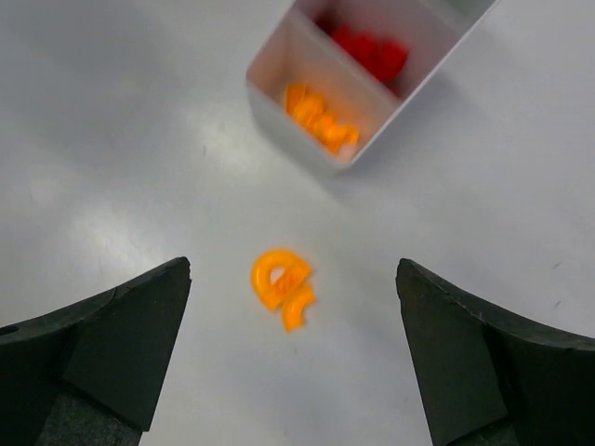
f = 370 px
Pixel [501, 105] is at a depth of 13 inches.
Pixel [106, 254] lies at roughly 12 inches from the camera.
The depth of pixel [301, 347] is 12 inches.
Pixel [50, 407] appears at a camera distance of 3 inches.
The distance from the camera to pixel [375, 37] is 10 inches.
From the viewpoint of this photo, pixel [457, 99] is 13 inches away.
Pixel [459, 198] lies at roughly 13 inches from the camera.
